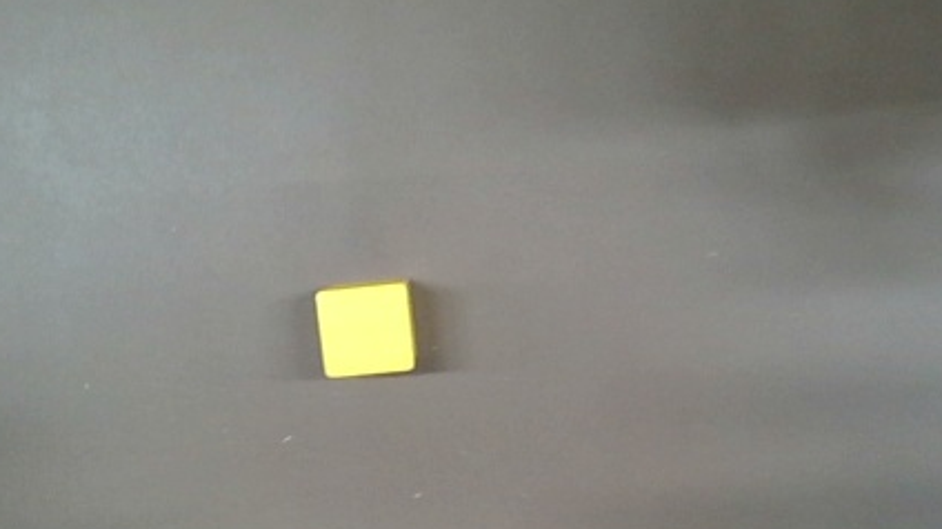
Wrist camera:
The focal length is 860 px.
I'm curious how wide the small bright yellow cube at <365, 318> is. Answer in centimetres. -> Looks like 5.3 centimetres.
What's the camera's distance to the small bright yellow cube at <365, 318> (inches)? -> Looks like 19.0 inches.
